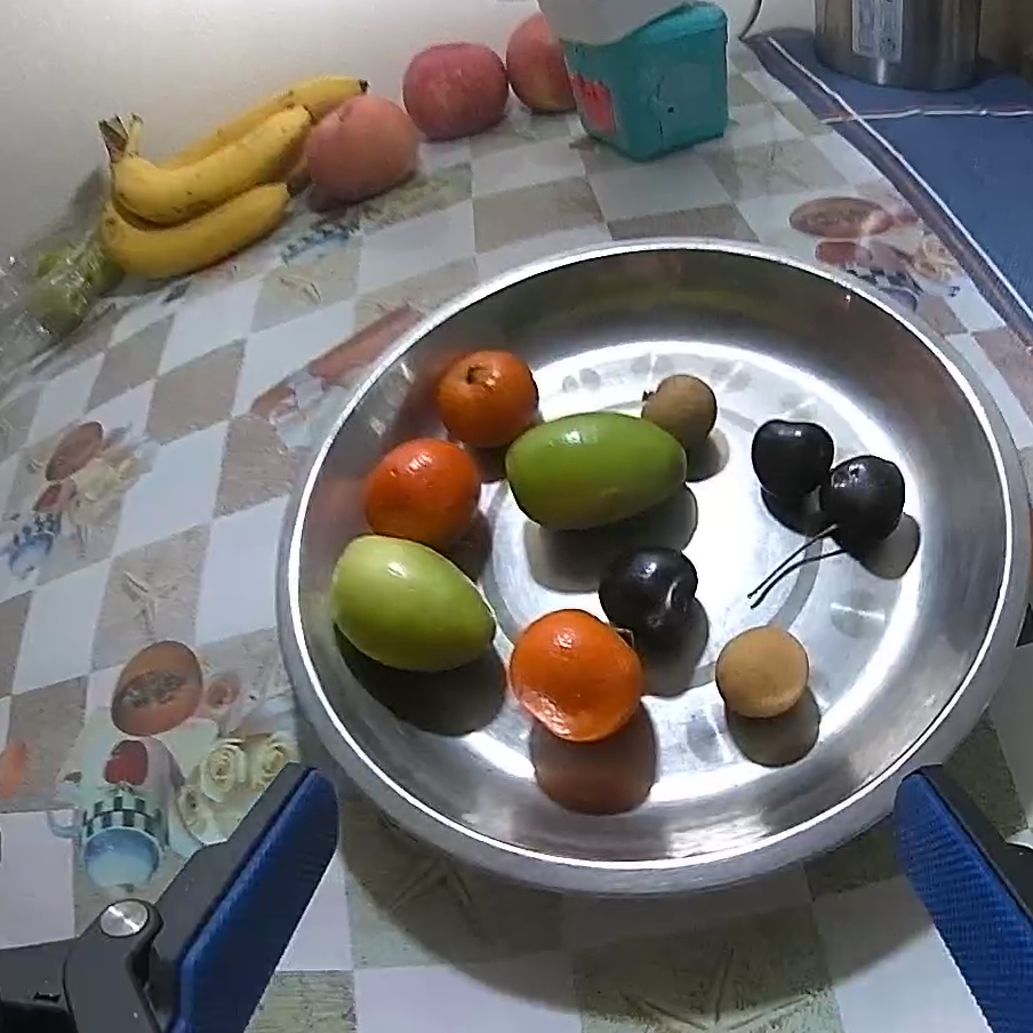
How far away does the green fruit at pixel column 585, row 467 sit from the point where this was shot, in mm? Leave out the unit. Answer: 209
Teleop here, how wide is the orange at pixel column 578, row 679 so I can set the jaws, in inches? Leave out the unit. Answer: 1.4
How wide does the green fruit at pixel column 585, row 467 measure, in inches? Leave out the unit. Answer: 1.4
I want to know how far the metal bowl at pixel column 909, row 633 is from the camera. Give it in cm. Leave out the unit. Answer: 19.4
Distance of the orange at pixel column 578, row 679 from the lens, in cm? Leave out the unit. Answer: 17.7
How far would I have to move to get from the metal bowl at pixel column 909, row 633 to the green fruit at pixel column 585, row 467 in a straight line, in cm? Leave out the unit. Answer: 10.9
